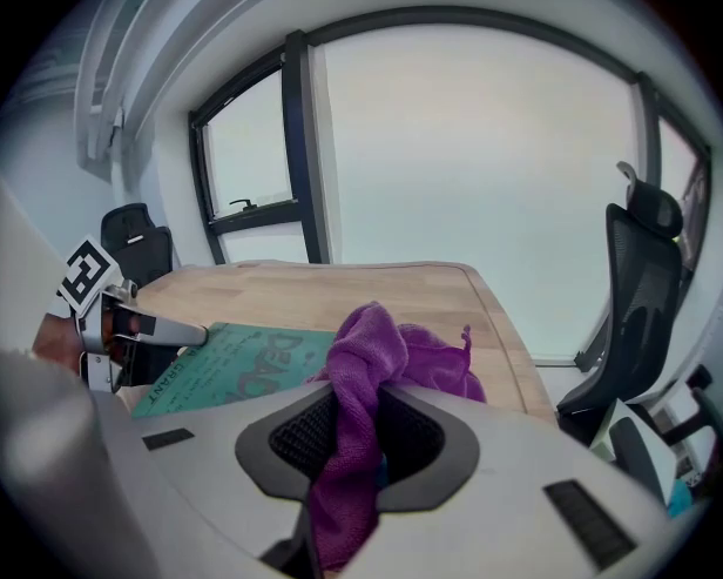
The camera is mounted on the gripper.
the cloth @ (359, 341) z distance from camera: 0.092 metres.
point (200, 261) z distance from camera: 1.027 metres.
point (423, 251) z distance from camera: 0.762 metres.
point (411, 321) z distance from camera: 0.234 metres.
